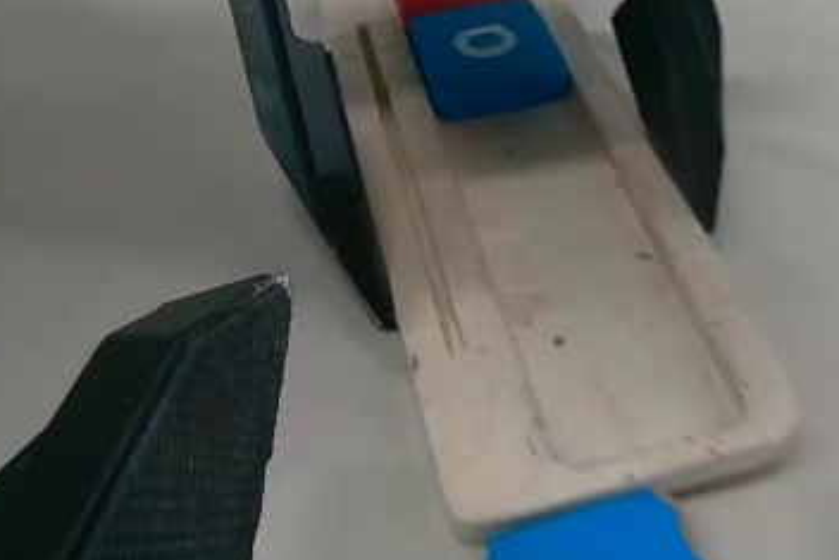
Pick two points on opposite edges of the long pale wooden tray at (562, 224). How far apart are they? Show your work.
Real size ≈ 6.4 cm
Endpoints: (389, 271), (677, 193)
Apparent size = √((677 - 389)² + (271 - 193)²) = 298 px
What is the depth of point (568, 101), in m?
0.23
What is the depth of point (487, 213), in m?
0.20
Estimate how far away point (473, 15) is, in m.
0.23
